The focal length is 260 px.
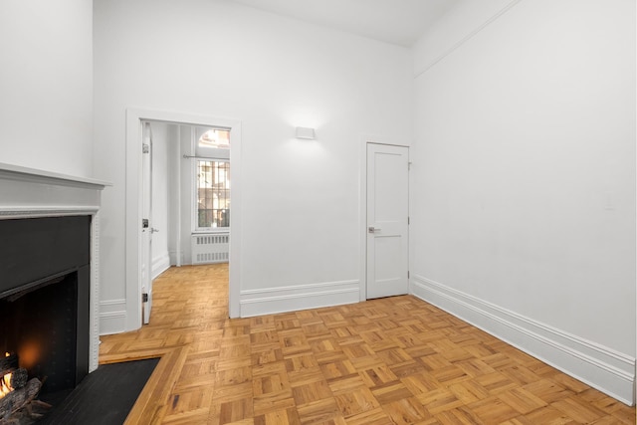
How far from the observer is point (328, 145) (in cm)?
309

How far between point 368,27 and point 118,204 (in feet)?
10.9

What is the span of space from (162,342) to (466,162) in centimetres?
336

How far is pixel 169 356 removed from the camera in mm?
2012

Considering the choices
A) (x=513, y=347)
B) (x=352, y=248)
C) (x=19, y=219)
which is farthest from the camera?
(x=352, y=248)

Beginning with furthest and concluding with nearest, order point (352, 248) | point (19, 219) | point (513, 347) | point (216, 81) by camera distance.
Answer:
1. point (352, 248)
2. point (216, 81)
3. point (513, 347)
4. point (19, 219)

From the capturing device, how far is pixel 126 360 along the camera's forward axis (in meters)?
1.95

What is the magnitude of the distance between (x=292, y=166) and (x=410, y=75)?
211 centimetres

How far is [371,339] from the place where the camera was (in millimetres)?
2295

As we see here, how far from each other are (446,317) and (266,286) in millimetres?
1981

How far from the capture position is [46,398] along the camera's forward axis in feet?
5.04

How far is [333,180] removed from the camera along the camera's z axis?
3.13m

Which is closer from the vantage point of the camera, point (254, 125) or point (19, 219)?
point (19, 219)

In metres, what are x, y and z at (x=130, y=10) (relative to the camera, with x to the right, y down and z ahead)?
(-1.76, -1.89, 2.43)

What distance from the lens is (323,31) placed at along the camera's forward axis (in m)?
3.07

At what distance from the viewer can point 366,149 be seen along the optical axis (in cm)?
325

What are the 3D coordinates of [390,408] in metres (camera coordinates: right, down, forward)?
(0.42, 1.14, 1.51)

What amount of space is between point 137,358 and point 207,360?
0.54 metres

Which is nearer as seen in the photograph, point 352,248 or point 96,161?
point 96,161

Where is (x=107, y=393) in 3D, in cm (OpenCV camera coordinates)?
(-130, 112, 160)

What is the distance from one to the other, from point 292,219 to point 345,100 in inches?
63.0

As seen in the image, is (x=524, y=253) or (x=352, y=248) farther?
(x=352, y=248)

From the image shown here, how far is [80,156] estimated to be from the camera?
1.93 meters
